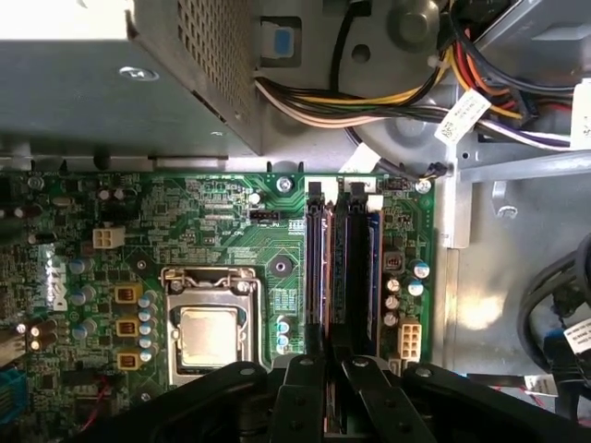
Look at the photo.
[request] Guess how far the processor near (210, 335) is from the lens.
A. 35.4 centimetres B. 19.4 centimetres
[reply] B.
[request] Estimate the real-world distance between the motherboard near (213, 232) and the ram near (355, 278).
A. 14.9 centimetres B. 7.9 centimetres
[reply] B.
[request] how far away is the ram near (355, 278) from the camera in this shot
A. 73.6 centimetres B. 34.8 centimetres C. 16.4 centimetres
[reply] C.
[request] Is the camera more than 9 centimetres away from the grey box near (130, 75)?
A. No B. Yes
[reply] A.
